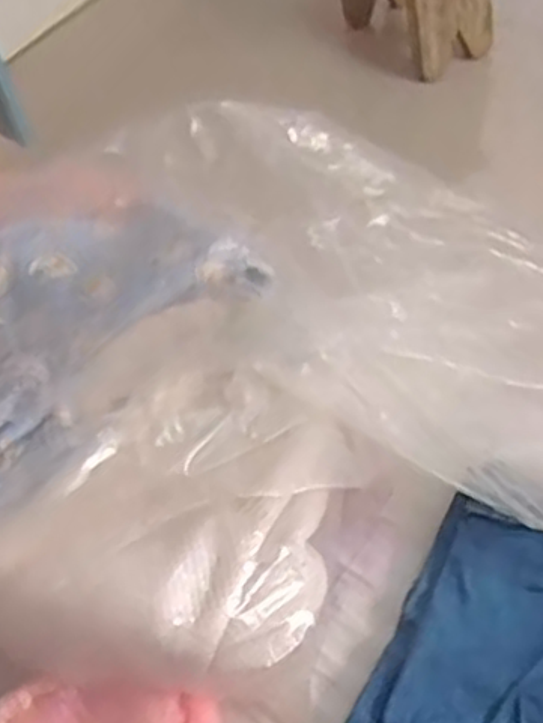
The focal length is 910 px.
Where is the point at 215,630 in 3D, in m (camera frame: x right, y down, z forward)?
(-0.030, 0.146, 0.480)

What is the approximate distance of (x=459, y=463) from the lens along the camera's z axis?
1.802 ft

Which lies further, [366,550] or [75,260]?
[75,260]

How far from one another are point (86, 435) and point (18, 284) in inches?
6.50

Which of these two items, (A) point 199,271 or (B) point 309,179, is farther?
(B) point 309,179

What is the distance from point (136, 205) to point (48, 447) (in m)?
0.235

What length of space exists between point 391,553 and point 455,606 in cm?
6.2

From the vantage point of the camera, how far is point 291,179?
0.725m

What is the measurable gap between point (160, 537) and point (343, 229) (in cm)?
31.2

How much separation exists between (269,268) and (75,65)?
1.450 m

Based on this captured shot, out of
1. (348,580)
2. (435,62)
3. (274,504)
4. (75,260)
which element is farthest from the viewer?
(435,62)

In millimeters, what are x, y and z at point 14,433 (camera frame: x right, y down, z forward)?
(-156, 45, 561)

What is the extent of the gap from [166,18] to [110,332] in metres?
1.460

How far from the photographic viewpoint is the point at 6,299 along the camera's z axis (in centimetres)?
67.7

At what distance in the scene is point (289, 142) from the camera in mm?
732

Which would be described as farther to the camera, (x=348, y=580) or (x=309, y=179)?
(x=309, y=179)

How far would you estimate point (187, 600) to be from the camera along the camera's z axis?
484 millimetres

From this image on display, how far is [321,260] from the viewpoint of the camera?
2.247 feet

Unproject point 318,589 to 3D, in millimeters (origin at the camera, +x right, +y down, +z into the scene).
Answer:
(27, 134, 519)

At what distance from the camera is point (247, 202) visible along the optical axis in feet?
2.392

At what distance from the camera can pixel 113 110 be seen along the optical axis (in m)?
1.997

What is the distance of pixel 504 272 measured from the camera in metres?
0.759

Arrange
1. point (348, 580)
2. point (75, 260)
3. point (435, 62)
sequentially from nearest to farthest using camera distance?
point (348, 580) → point (75, 260) → point (435, 62)
